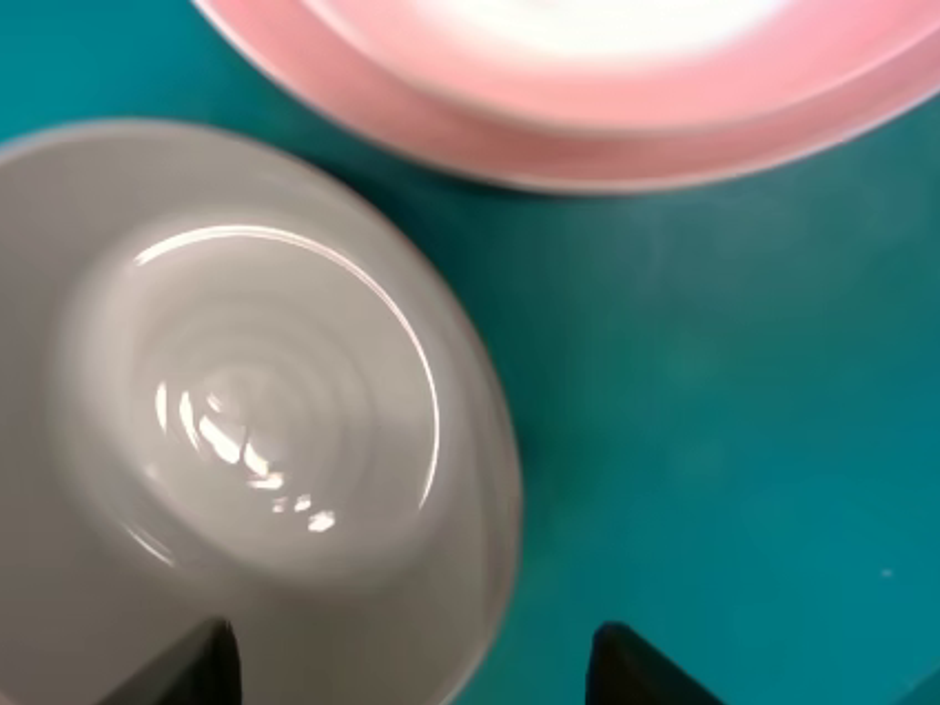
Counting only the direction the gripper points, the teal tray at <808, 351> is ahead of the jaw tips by 6.5 centimeters.
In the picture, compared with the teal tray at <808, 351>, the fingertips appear lower.
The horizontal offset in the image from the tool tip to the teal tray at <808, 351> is 8.0 centimeters to the right.
